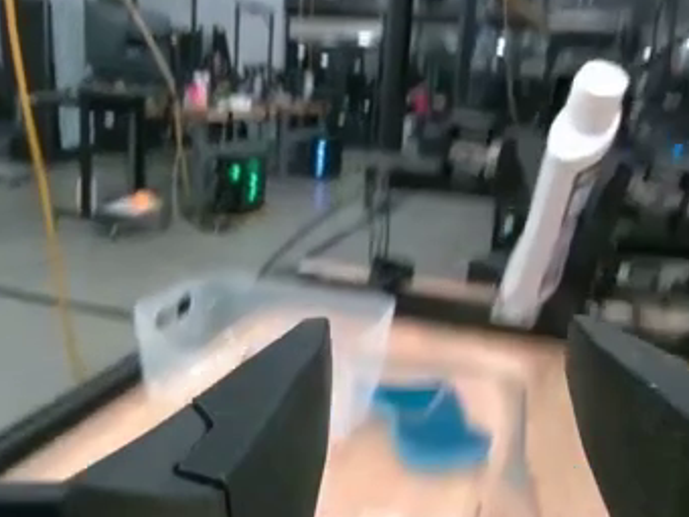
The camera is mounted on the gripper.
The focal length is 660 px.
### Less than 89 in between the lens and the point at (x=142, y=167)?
no

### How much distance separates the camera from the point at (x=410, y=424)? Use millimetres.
Looks like 526 mm.

